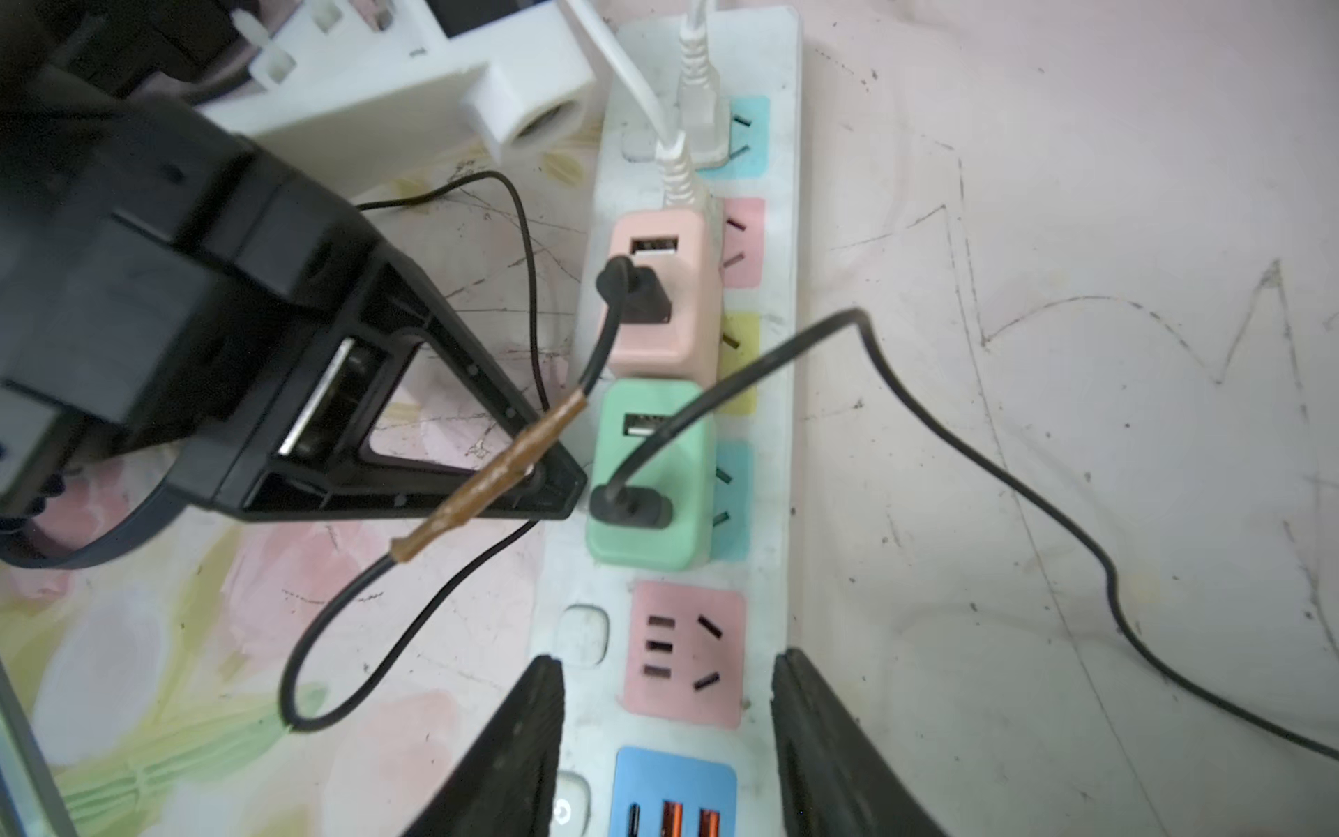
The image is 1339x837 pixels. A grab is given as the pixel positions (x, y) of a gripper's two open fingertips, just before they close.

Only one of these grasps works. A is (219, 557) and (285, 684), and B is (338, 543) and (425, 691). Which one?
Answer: B

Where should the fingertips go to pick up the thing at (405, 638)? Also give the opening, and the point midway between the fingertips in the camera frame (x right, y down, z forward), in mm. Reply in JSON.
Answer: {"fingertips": [[343, 542], [411, 689]], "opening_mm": 44, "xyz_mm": [-79, 51, 130]}

